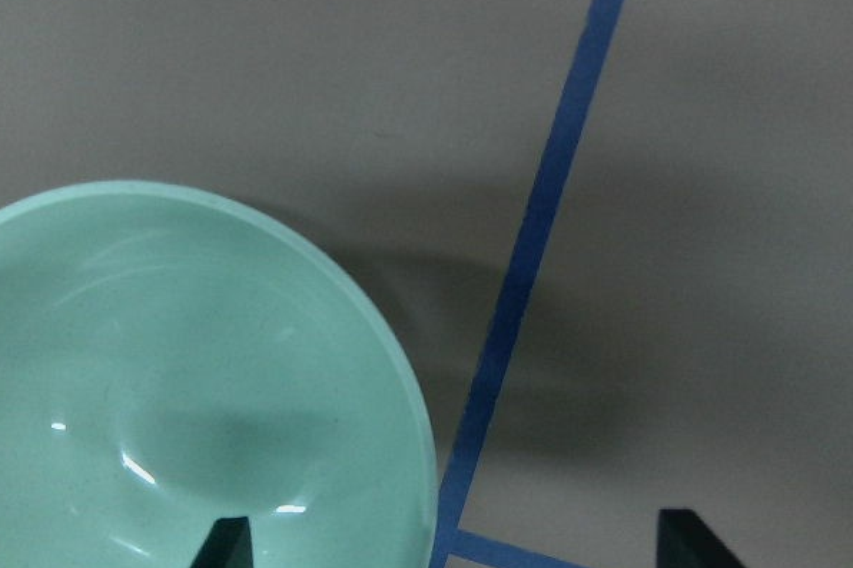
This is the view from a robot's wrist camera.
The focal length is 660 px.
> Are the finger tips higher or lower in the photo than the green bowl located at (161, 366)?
lower
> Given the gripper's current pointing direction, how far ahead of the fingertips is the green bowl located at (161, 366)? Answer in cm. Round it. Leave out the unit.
6
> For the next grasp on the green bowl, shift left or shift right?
left
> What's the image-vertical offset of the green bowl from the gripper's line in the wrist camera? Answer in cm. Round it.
3 up
